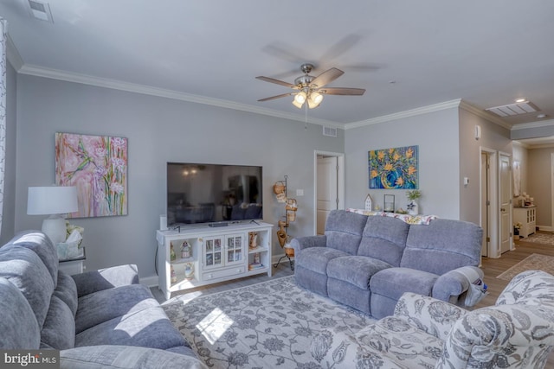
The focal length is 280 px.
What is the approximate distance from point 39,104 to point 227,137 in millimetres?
2206

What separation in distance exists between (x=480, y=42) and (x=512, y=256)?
4.68 m

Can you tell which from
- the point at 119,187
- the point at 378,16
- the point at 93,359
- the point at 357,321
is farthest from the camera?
the point at 119,187

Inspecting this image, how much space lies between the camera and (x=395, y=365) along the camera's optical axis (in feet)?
4.00

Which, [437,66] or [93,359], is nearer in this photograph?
[93,359]

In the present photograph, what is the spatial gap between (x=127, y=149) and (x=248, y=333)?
2594mm

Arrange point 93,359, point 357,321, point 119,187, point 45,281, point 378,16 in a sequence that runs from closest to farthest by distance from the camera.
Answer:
point 93,359 < point 45,281 < point 378,16 < point 357,321 < point 119,187

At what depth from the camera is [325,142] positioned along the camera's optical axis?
5516 millimetres

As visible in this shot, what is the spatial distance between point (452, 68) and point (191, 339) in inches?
147

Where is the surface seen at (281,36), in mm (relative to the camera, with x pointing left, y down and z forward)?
(-41, -1260, 2402)

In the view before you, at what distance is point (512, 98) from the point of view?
13.3ft

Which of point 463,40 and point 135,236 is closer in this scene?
point 463,40

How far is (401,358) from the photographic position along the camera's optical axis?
4.76ft

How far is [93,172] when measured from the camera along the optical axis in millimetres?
3301

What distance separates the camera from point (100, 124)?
11.1 ft

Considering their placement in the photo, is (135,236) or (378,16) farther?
(135,236)

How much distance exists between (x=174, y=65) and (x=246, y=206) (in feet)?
6.79

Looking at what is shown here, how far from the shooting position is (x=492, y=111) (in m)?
4.70

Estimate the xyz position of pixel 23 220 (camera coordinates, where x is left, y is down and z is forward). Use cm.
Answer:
(266, 38, 297)

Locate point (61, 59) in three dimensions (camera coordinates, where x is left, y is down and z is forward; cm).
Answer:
(214, -125, 281)

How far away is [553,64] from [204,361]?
4.36 meters

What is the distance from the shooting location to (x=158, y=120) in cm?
375

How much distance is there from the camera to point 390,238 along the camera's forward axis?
128 inches
